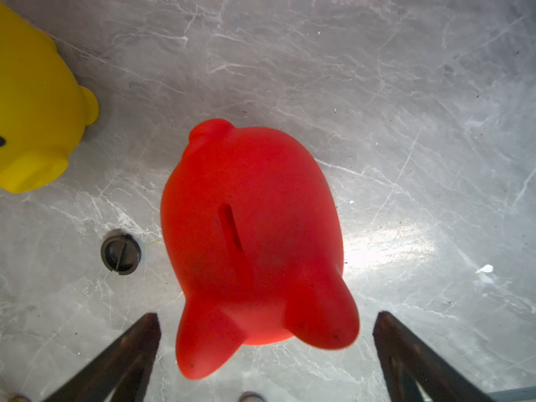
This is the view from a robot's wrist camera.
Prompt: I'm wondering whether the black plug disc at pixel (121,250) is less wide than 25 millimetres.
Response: No.

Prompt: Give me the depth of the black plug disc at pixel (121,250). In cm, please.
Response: About 20.2 centimetres.

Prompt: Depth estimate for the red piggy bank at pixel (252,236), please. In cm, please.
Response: About 9.5 centimetres.

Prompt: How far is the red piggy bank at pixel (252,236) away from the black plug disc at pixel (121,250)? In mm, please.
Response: About 166 millimetres.

